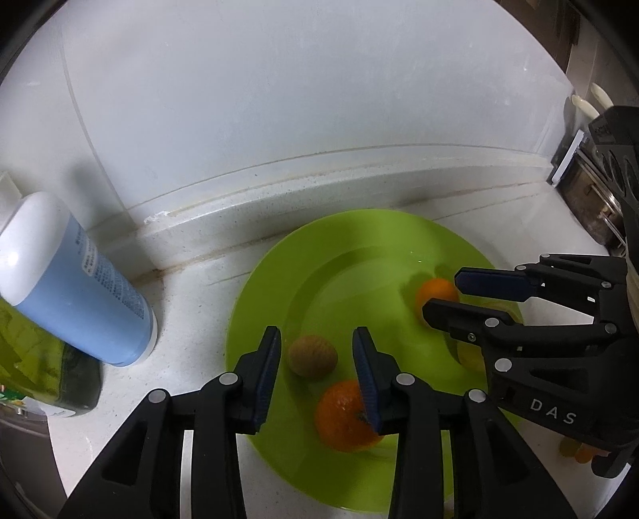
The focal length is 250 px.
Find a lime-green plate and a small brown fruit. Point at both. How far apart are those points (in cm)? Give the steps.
Lime-green plate: at (279, 280), depth ≈ 16.4 cm
Small brown fruit: at (312, 356), depth ≈ 13.1 cm
Difference in the image plane ≈ 4.7 cm
Depth difference = 16.4 - 13.1 = 3.3 cm
Total distance = √(difference in the image plane² + depth difference²) = √(4.7² + 3.3²) = 5.7 cm
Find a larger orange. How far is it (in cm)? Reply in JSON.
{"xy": [343, 415], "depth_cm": 9.9}
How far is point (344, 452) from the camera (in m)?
0.109
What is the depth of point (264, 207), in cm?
18.0
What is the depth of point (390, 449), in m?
0.113
